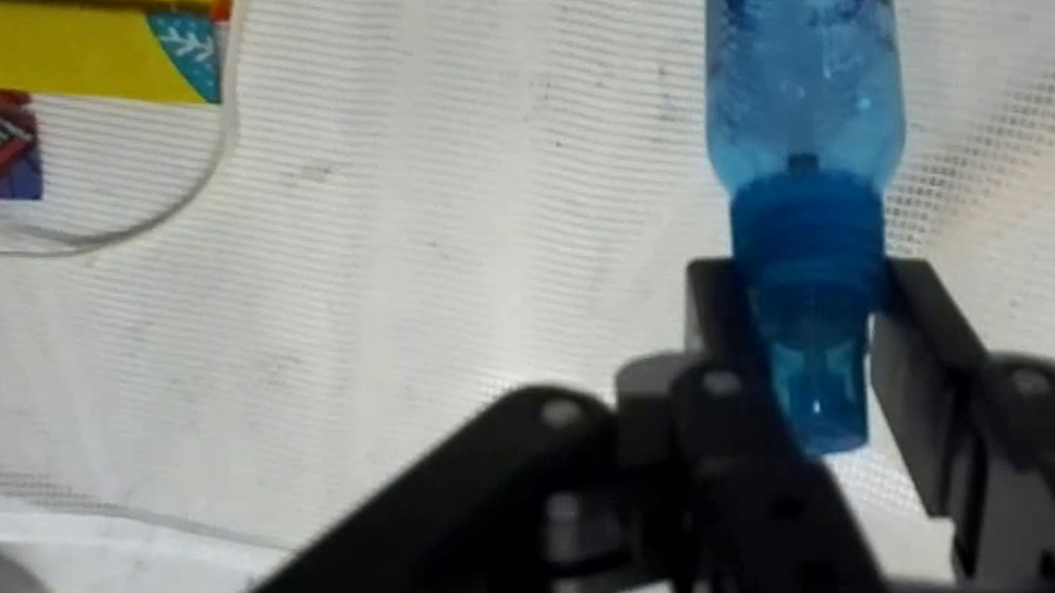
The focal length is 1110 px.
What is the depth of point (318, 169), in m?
0.295
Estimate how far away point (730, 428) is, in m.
0.118
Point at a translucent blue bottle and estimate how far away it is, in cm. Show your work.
Position in the image: (807, 96)
Opposite edges: (707, 95), (902, 95)
Apparent size = 902 - 707 = 195 px
Physical size ≈ 3.0 cm
Depth = focal length * physical size / apparent size = 1110 * 3.0 / 195 = 17.1 cm
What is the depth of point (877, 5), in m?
0.178
